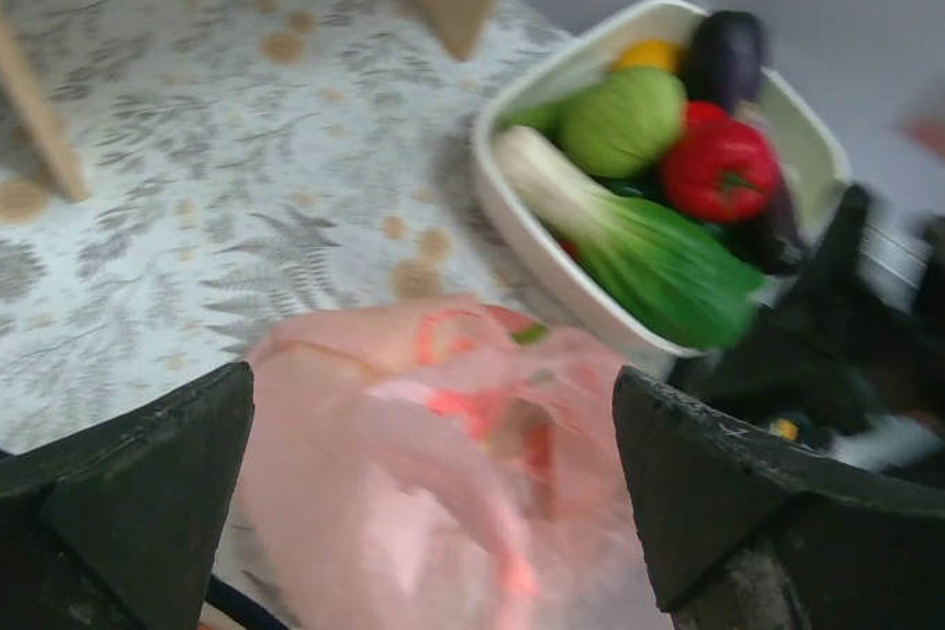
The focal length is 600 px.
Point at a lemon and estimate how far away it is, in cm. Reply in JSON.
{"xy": [652, 52], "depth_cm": 62.2}
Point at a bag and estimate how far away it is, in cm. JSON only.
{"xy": [431, 487], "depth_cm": 24.1}
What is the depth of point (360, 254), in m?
0.513
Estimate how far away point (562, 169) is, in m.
0.480
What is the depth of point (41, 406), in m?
0.409
